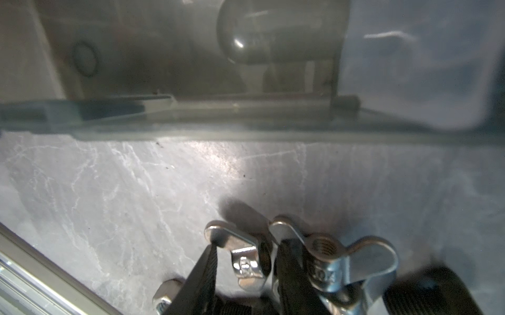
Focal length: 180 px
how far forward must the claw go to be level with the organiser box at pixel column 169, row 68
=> 3.1 centimeters
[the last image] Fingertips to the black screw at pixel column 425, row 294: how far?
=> 8.7 centimeters
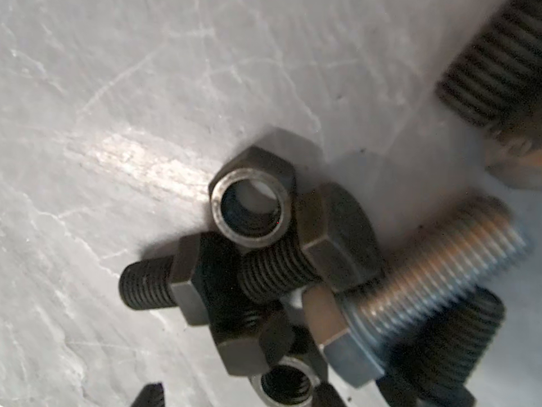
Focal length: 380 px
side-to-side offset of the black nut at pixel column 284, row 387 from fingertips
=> 1.5 centimeters to the right
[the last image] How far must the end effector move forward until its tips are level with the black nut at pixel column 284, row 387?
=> 1.4 centimeters
